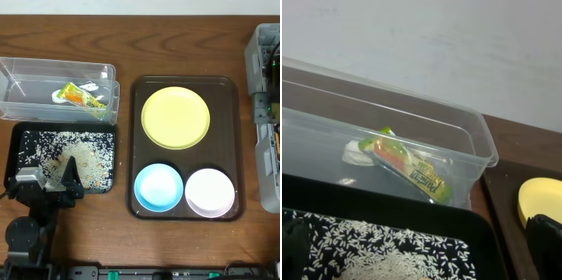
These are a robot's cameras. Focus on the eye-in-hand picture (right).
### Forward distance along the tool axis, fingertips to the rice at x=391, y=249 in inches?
4.5

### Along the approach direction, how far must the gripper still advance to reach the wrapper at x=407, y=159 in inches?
6.3

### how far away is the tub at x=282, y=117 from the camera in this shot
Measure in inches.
9.4

